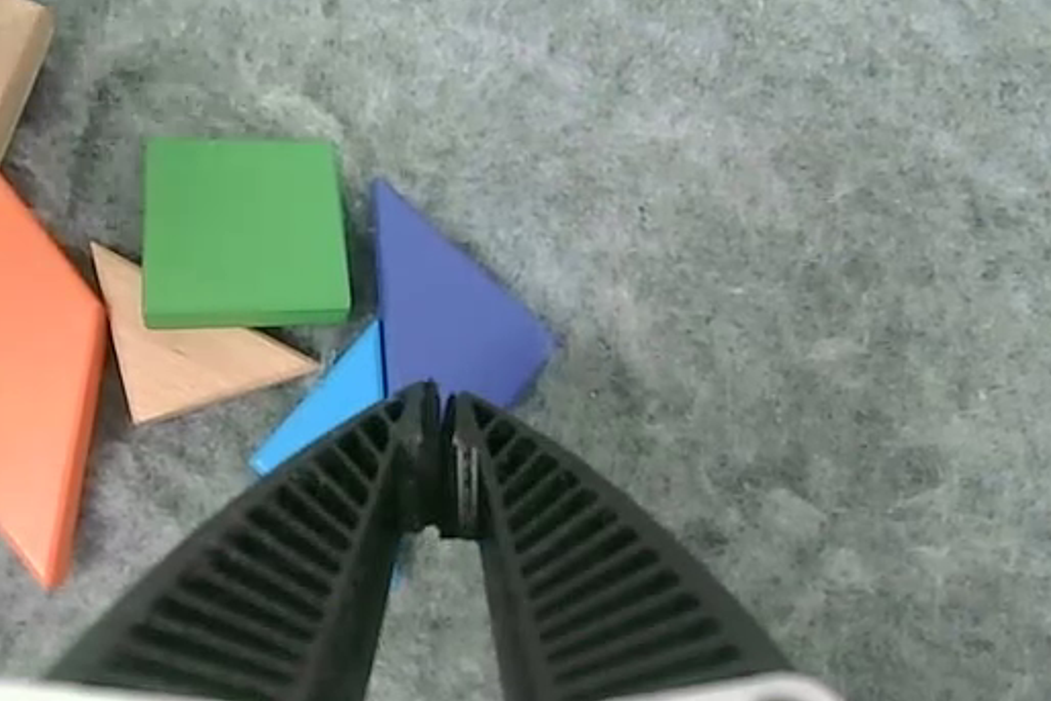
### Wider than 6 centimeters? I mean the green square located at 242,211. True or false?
false

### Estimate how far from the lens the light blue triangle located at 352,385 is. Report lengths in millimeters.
That's 168 millimeters.

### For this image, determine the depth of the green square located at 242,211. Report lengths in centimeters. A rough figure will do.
Close to 17 centimeters.

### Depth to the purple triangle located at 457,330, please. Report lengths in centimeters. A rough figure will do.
Looks like 17 centimeters.

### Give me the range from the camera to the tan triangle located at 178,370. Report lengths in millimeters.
Its depth is about 164 millimeters.

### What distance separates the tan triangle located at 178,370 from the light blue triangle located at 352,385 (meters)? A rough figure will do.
The distance is about 0.03 meters.

